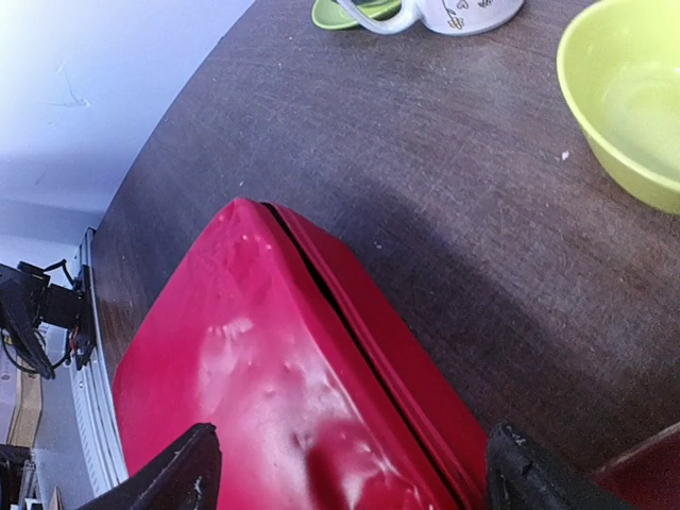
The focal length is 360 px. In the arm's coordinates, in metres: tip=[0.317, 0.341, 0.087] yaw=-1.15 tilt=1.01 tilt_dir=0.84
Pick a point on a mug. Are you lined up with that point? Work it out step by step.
Mug: at (444, 16)
Spot straight below the gripper: (352, 445)
Offset right in the image ≈ 0.056 m
Offset up in the image ≈ 0.240 m
Image right, in the arm's axes = (cos(yaw), sin(yaw)) = (cos(-1.15), sin(-1.15)) = (0.408, -0.913)
Image up, in the arm's axes = (-sin(yaw), cos(yaw)) = (0.913, 0.408)
Move = offset right * image right + offset up * image up = 0.056 * (0.408, -0.913) + 0.240 * (0.913, 0.408) = (0.242, 0.047) m
Goal = tip + move = (0.317, 0.341) + (0.242, 0.047) = (0.559, 0.388) m
Distance to move = sqrt(0.242^2 + 0.047^2) = 0.247 m
Lined up (within 0.02 m)? 0.247 >= 0.02, so no
